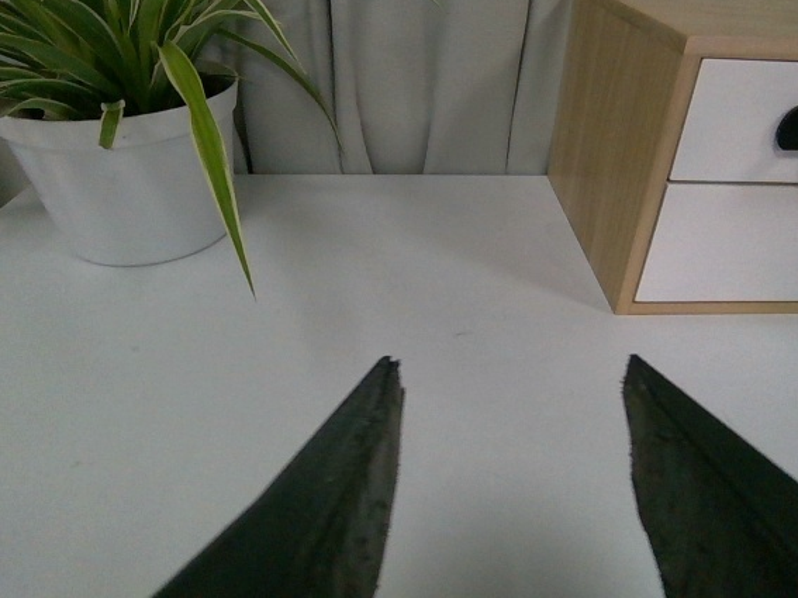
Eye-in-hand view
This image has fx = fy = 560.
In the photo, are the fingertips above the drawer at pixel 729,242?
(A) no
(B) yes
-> A
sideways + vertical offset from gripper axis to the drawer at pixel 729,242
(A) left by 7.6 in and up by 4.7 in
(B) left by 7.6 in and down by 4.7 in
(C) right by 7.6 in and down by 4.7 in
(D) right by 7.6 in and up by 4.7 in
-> C
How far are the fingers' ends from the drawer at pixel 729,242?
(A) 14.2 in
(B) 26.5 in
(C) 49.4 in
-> A
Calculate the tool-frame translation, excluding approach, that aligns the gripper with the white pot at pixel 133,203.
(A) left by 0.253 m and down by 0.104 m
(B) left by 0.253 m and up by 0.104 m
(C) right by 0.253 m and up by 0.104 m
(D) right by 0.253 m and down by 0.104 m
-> A
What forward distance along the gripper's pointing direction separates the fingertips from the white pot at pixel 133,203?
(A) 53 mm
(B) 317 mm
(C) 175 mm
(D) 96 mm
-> B
